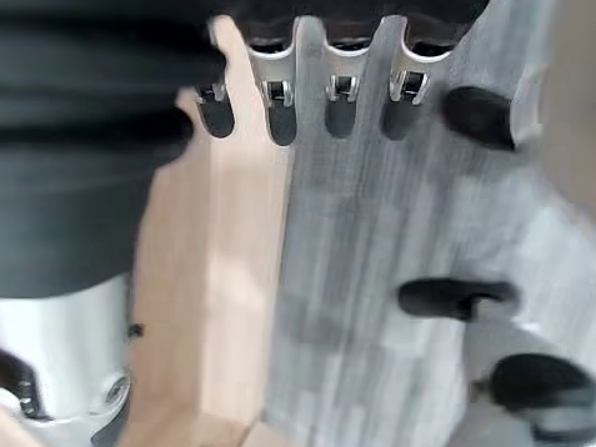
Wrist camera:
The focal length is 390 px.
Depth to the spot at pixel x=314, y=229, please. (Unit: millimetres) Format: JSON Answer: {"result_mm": 647}
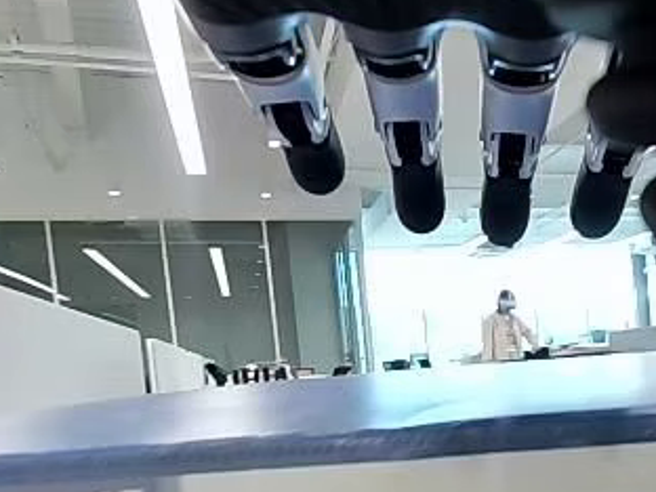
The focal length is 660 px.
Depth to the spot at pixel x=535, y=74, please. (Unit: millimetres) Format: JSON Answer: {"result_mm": 132}
